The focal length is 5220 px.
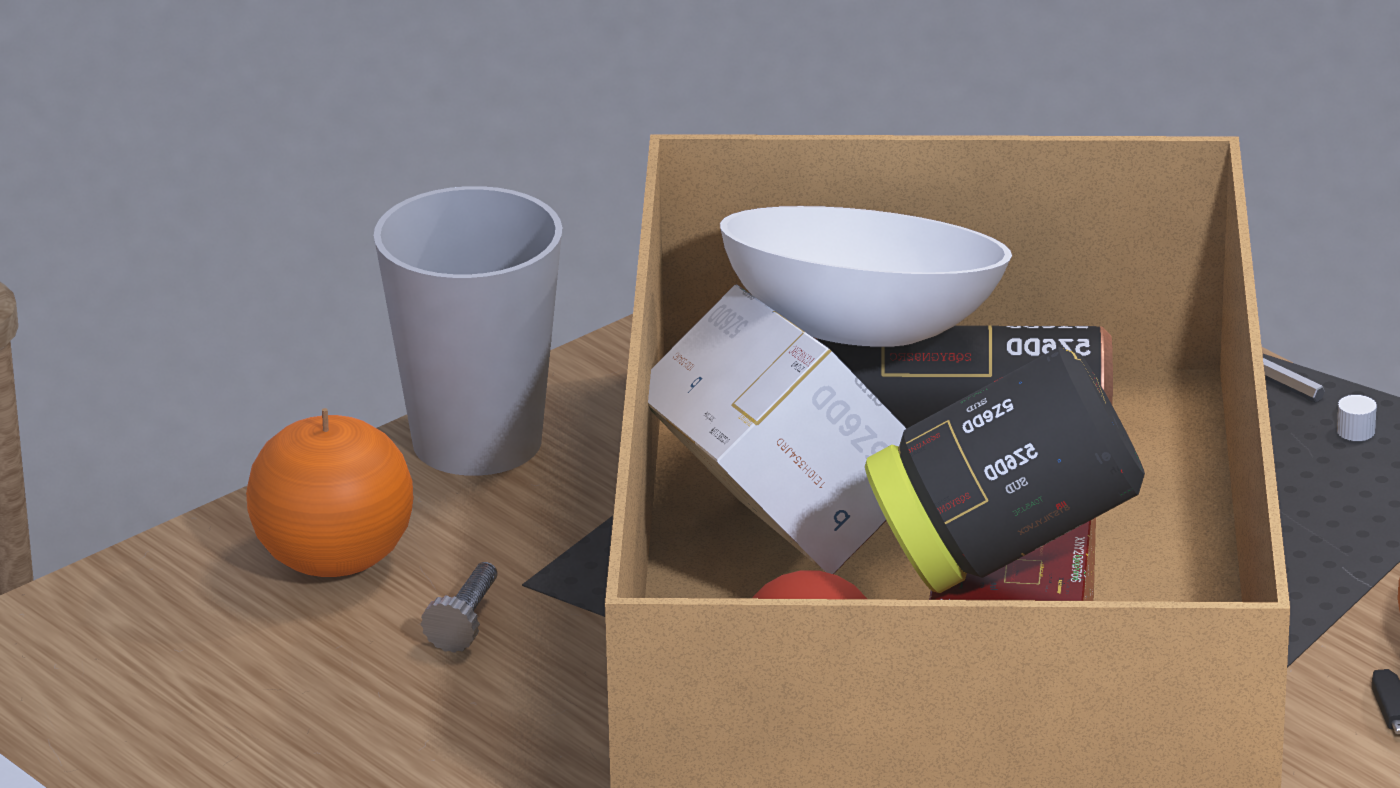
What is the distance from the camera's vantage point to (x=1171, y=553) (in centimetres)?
223.1

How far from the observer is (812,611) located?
6.524 ft

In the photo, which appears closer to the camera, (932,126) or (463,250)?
(463,250)

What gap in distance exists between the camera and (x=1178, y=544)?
2237 millimetres

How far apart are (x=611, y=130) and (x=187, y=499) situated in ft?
2.235

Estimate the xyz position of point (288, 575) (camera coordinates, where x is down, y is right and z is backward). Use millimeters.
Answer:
(78, -176, -2234)

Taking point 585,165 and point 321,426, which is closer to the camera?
point 321,426

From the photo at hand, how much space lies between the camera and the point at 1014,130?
4.561 m

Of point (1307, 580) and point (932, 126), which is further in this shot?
point (932, 126)

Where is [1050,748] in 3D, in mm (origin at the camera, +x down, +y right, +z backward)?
(137, 135, -2017)

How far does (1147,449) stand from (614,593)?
0.388m

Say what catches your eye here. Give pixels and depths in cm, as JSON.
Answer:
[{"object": "bolt", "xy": [457, 612], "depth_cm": 216.9}, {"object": "box", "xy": [777, 425], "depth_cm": 212.5}]

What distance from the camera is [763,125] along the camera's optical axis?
4.576m

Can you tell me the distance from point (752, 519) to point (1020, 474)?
255 mm

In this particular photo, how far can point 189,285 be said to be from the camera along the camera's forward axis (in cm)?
434.9

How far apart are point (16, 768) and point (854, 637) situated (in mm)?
856

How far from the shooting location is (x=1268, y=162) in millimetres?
4504

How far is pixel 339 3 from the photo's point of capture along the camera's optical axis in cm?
479.4
